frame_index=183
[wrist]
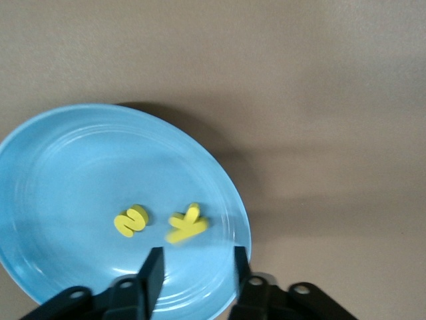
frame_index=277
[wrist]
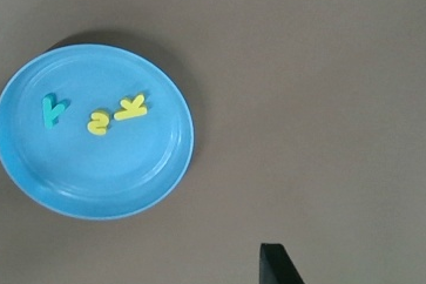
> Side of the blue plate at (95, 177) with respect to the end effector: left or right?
Left.
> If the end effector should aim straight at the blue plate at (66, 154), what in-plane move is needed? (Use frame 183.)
9.7 cm to the left; 6.6 cm up.
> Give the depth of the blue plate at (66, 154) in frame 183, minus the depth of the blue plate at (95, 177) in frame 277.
-30.7 cm.
